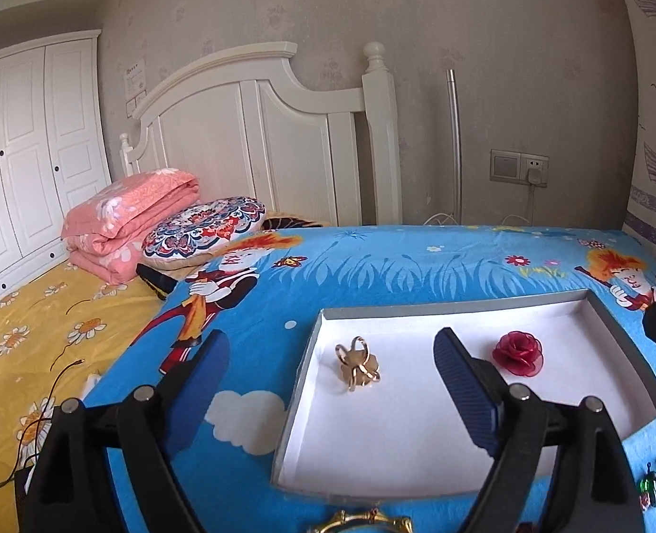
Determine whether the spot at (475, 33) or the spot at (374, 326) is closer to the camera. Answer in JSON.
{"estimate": "spot at (374, 326)"}
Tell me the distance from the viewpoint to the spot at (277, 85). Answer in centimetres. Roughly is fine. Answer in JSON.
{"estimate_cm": 80}
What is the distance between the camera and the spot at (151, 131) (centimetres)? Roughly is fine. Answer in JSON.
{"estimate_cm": 116}
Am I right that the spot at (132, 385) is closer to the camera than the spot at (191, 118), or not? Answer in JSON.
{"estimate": true}
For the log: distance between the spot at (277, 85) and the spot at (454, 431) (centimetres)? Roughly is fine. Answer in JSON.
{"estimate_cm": 97}
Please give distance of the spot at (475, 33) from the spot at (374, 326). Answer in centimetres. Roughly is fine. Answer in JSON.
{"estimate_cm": 80}
